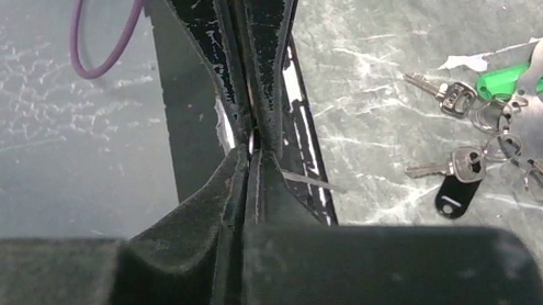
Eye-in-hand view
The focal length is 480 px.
Prompt: Does the small silver metal key at (455, 95) appear somewhere other than right of the photo's centre?
Response: No

Prompt: When listing objects in order starting from the image's right edge, does the small silver metal key at (455, 95) come after or before the gripper?
Response: Before

